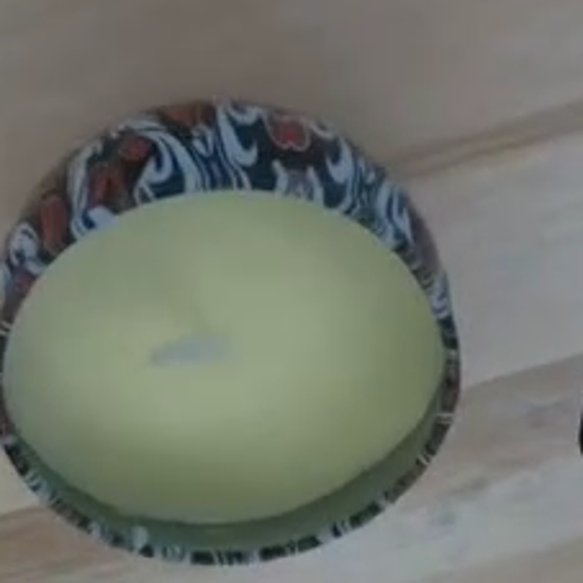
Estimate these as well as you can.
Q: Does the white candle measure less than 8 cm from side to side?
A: yes
